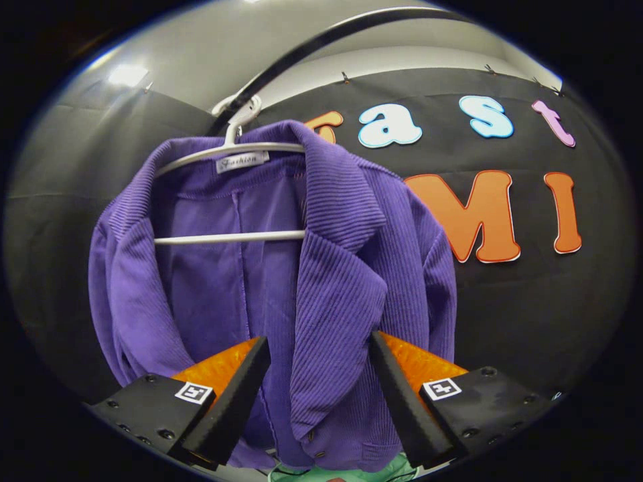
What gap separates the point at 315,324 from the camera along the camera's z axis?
0.474 ft

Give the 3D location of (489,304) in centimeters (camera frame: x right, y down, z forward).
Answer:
(52.5, 21.7, 48.6)

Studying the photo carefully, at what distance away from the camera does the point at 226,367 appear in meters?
0.091

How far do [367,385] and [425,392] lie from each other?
116mm

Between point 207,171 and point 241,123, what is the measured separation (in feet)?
0.239

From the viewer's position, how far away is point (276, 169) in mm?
201

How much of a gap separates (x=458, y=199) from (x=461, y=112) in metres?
0.426

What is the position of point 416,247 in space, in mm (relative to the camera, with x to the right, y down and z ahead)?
(82, 6, 172)

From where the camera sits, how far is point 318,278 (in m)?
0.154

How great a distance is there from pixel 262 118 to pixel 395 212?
54.58 inches

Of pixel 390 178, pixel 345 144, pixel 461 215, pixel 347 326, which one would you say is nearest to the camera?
pixel 347 326

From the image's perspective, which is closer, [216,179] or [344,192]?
[344,192]

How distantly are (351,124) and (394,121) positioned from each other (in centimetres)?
18.8

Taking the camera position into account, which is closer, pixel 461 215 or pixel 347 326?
pixel 347 326

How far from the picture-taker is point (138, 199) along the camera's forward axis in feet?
0.485

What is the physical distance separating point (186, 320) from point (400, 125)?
908 mm

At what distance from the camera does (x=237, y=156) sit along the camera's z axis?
19.6 cm

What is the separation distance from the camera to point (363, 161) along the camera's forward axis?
190mm

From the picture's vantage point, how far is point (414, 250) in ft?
0.559

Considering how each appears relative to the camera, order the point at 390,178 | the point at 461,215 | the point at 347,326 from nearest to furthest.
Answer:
the point at 347,326, the point at 390,178, the point at 461,215

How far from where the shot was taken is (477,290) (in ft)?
1.689

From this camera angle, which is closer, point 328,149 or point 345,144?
point 328,149

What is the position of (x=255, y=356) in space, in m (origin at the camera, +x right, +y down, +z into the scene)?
(-0.041, 0.082, 0.112)
